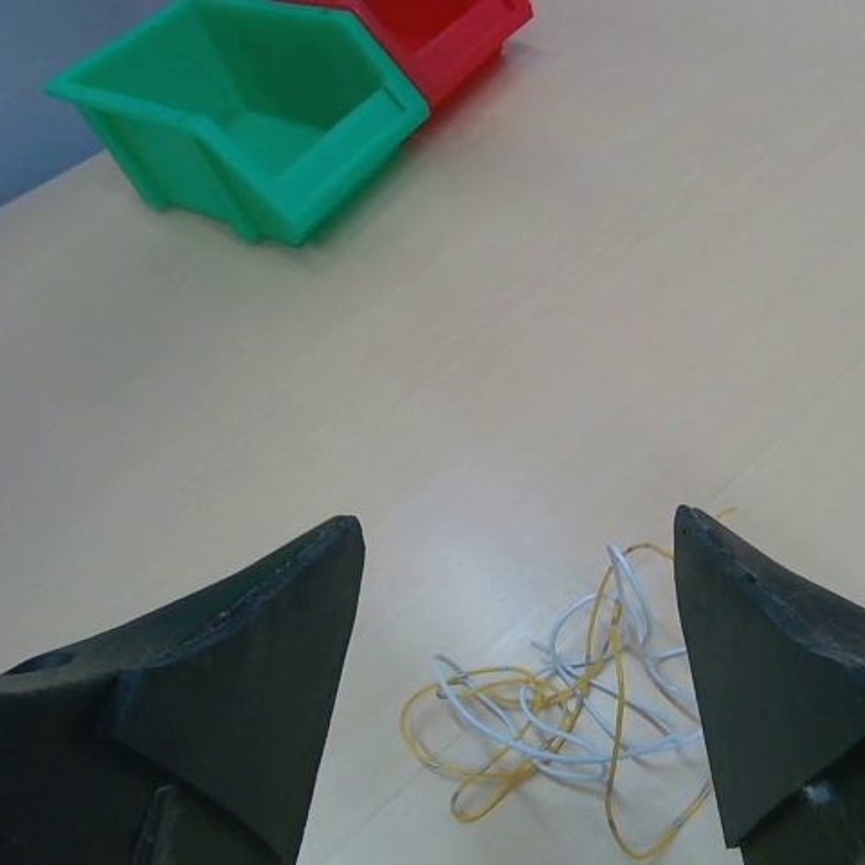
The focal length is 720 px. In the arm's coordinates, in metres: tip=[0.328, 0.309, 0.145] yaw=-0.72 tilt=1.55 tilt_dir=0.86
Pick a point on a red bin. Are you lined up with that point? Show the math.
Red bin: pixel (438, 40)
Where the gripper would land if lowered straight down: (577, 708)
Offset right in the picture ≈ -0.064 m
Offset up in the picture ≈ 0.379 m
Picture right, in the arm's axes = (cos(yaw), sin(yaw)) = (cos(-0.72), sin(-0.72)) = (0.752, -0.659)
Picture up, in the arm's axes = (-sin(yaw), cos(yaw)) = (0.659, 0.752)
Move = offset right × picture right + offset up × picture up = -0.064 × (0.752, -0.659) + 0.379 × (0.659, 0.752) = (0.202, 0.327) m
Target = tip + move = (0.328, 0.309) + (0.202, 0.327) = (0.530, 0.636) m
Length of the move = √(0.202² + 0.327²) = 0.384 m
Lined up (within 0.02 m)? 0.384 ≥ 0.02, so no
